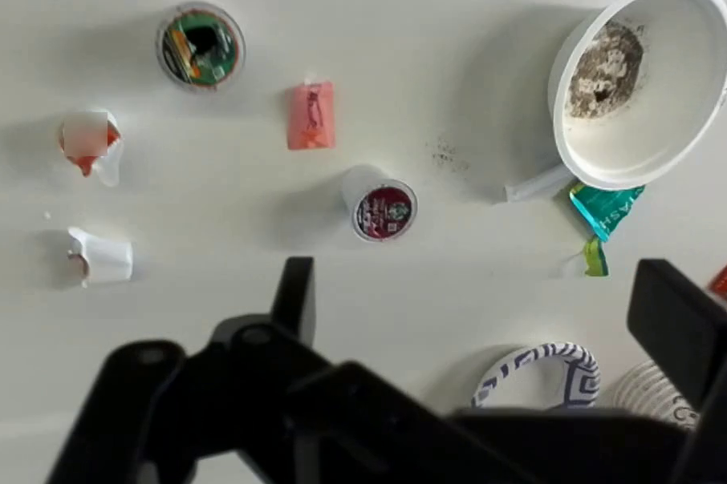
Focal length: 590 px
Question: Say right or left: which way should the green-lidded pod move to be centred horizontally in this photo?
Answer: right

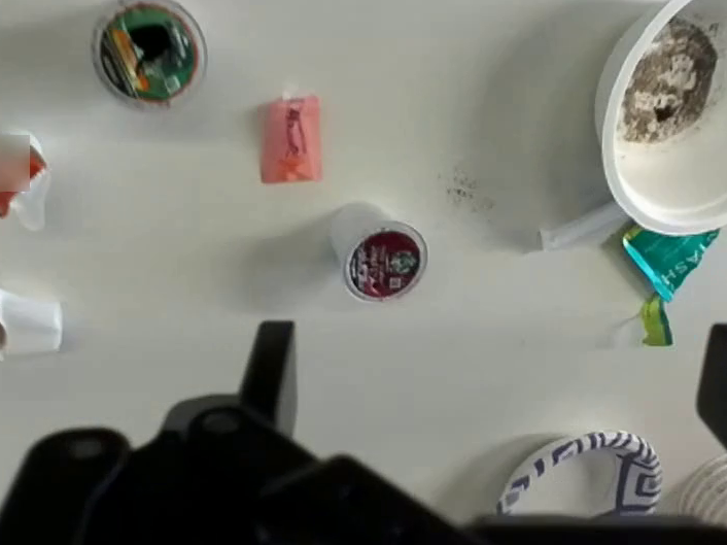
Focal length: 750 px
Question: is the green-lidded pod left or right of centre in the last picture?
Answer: left

